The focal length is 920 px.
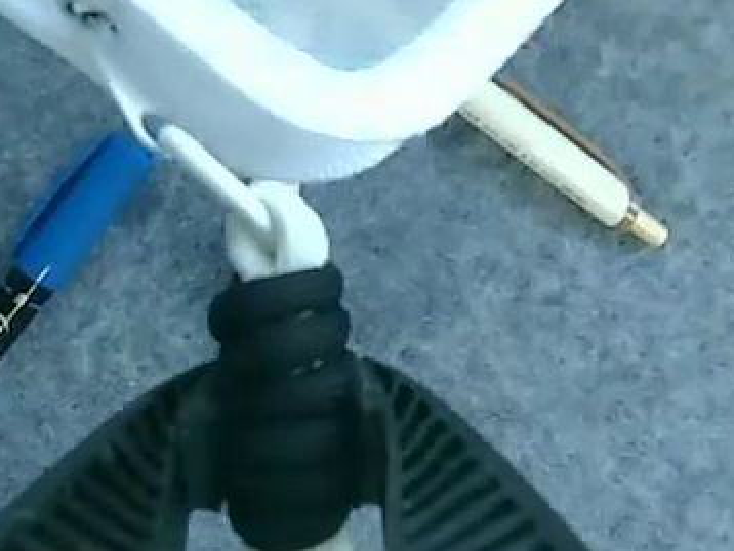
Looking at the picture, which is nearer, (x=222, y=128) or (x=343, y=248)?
(x=222, y=128)

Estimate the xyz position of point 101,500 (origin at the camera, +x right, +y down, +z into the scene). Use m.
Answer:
(-0.028, 0.024, 0.098)

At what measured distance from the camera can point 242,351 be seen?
0.12 metres

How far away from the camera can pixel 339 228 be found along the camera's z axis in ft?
0.75

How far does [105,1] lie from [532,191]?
5.81 inches

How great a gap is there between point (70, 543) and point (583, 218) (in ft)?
0.56

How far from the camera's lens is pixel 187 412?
0.11 m

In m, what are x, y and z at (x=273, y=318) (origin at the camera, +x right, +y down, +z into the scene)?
(-0.012, 0.005, 0.118)

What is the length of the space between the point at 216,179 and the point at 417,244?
0.384 ft

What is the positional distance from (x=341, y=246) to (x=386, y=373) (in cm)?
10.5

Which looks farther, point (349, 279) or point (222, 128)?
point (349, 279)

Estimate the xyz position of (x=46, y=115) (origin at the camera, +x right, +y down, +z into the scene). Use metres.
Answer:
(-0.078, -0.039, 0.221)

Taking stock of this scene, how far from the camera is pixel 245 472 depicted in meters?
0.12

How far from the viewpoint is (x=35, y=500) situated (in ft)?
0.32

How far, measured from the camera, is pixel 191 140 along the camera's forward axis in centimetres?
11.6

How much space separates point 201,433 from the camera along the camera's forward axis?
0.12m

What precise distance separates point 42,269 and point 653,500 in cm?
15.8

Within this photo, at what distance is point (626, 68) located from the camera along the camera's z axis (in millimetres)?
235

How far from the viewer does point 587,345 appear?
23.4cm

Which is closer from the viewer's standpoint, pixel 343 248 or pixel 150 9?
pixel 150 9

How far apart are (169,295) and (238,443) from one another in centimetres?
11.3
